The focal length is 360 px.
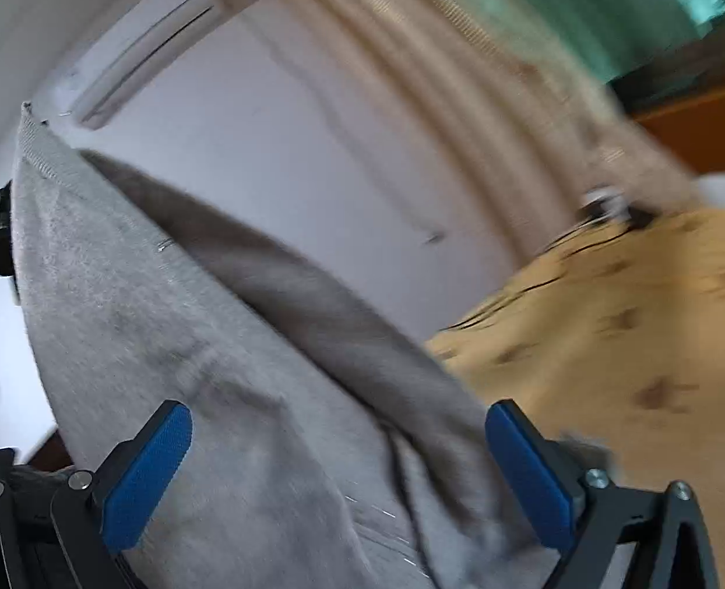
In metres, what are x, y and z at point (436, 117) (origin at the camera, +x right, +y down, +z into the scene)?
(0.221, -0.510, 0.930)

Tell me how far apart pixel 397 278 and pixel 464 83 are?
0.768 m

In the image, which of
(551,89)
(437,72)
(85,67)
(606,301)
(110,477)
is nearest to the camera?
(110,477)

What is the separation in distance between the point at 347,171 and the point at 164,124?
31.79 inches

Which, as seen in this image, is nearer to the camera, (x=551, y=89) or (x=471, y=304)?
(x=551, y=89)

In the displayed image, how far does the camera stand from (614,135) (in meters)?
0.447

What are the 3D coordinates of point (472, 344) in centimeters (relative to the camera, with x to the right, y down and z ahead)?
(18.3, 8.1, 57.1)

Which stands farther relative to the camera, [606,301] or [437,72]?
[437,72]

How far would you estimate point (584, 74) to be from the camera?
451 mm

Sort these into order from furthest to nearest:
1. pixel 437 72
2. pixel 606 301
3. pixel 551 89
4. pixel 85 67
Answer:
1. pixel 85 67
2. pixel 437 72
3. pixel 551 89
4. pixel 606 301

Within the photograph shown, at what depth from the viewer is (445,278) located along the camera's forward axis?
132.8 centimetres

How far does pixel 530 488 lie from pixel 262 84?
147.2 cm

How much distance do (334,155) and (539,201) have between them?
2.535ft

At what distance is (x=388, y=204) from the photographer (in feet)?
4.217

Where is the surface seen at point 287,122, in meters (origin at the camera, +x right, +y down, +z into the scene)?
(-0.275, -0.652, 1.223)

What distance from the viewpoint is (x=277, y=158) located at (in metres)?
1.248

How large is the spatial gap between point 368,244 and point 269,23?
101.6cm

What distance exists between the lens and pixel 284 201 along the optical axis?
127.6cm

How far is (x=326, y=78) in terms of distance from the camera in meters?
1.185

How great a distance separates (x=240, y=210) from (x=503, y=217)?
3.058ft

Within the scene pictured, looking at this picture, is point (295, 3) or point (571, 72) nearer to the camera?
point (571, 72)

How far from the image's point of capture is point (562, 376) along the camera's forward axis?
0.355 metres

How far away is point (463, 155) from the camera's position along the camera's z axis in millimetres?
963
